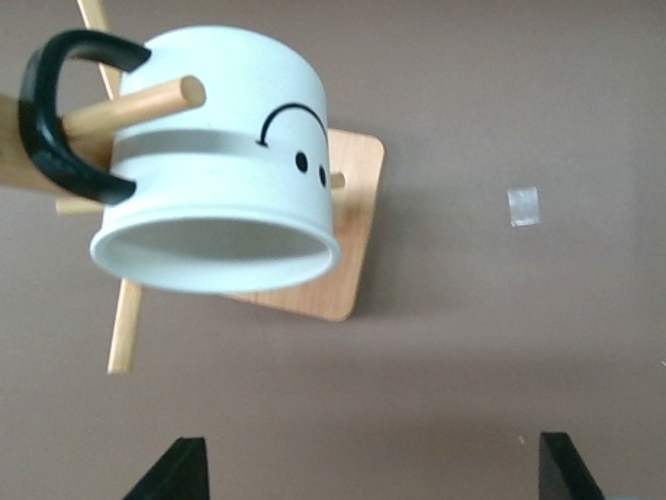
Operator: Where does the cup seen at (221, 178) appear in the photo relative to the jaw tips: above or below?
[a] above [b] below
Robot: [a]
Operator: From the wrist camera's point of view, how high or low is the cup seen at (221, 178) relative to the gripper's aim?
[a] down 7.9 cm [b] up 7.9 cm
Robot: [b]
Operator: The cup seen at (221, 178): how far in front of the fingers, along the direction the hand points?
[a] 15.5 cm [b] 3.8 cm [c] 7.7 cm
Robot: [b]
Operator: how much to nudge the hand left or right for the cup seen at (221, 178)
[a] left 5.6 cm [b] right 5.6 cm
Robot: [a]
